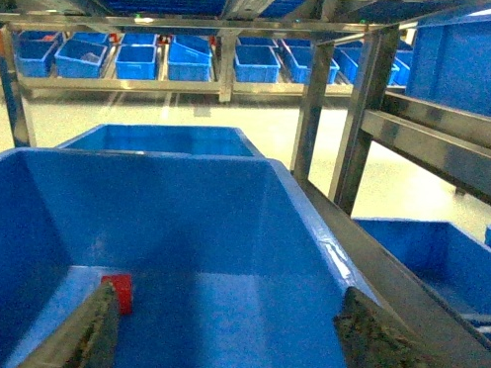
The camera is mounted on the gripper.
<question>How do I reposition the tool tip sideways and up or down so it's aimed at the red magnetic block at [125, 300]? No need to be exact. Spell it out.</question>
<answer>Left nine centimetres, down twenty-five centimetres.</answer>
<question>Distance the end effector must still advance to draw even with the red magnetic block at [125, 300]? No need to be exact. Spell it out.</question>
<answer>Twenty-seven centimetres.</answer>
